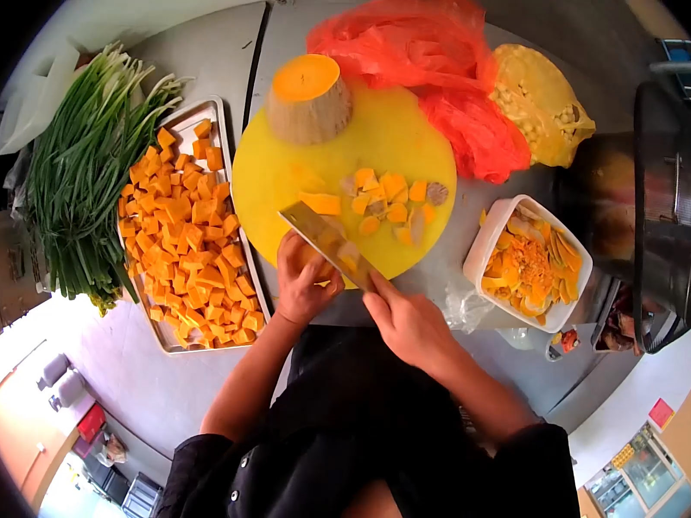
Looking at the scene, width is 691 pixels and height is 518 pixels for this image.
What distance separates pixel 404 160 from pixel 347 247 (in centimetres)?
19.9

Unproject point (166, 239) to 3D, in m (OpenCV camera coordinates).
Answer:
(-0.376, -0.047, 0.467)

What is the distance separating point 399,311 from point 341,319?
11.07 inches

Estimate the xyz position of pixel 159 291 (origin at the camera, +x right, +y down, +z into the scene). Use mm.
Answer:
(-443, 69, 514)

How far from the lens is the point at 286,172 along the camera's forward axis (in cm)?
45.3

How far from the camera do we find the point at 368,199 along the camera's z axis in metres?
0.46

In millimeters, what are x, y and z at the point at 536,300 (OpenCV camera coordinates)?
(388, 79, 436)

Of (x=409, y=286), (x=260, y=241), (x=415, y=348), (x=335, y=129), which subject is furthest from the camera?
(x=409, y=286)

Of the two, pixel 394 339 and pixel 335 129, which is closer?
pixel 394 339

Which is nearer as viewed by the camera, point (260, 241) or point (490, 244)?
point (490, 244)

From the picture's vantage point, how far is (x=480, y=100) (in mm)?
378

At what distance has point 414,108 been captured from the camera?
1.423 ft

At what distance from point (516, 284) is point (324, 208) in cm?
39.2

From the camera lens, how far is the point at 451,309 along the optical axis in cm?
53.9

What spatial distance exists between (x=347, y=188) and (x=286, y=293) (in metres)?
0.21

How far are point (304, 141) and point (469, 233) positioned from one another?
15.17 inches

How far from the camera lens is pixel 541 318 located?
51.5 centimetres

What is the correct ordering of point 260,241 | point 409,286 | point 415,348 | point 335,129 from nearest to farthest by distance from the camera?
1. point 415,348
2. point 335,129
3. point 260,241
4. point 409,286

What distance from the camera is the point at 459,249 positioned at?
0.53 meters

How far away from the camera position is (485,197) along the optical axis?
1.867 ft

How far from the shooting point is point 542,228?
17.54 inches

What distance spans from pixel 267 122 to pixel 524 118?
49.7 cm

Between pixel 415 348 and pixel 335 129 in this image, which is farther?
pixel 335 129
